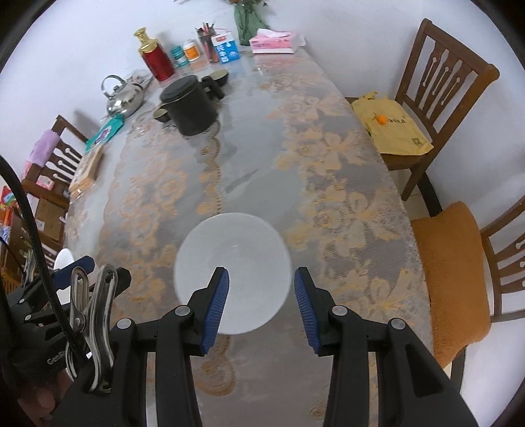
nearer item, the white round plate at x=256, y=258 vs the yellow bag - The white round plate
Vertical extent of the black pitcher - 4.2 in
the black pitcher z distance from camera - 11.7 in
